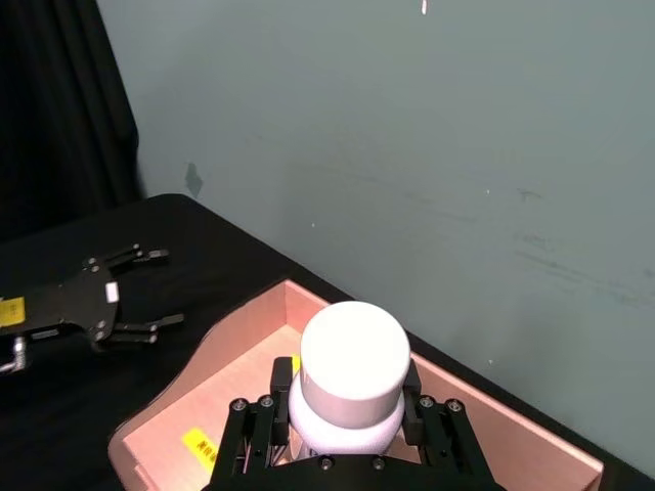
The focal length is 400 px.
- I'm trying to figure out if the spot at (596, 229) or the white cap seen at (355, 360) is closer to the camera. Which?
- the white cap seen at (355, 360)
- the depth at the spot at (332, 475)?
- about 3.9 in
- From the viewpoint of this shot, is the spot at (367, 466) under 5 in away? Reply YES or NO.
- YES
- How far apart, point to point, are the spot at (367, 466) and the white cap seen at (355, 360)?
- about 1.1 in
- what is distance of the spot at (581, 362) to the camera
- about 15.1 in
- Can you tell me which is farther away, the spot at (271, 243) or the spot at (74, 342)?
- the spot at (271, 243)
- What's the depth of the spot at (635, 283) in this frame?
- about 12.9 in
